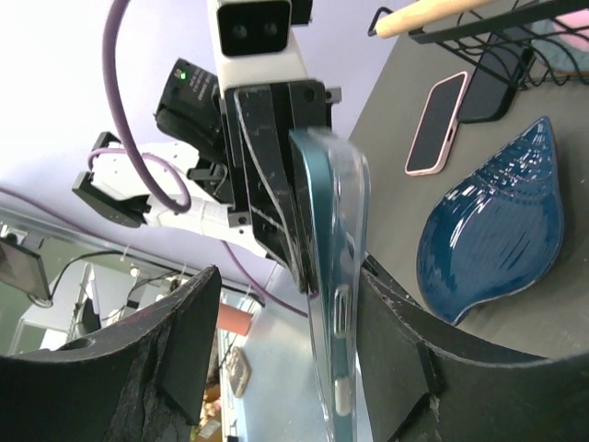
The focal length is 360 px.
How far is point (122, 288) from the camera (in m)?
0.85
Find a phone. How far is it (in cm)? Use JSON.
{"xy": [438, 123], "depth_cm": 51.3}
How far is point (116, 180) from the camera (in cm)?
45.0
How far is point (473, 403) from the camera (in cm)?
5.4
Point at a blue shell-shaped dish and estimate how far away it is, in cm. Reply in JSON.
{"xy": [491, 237], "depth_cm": 35.5}
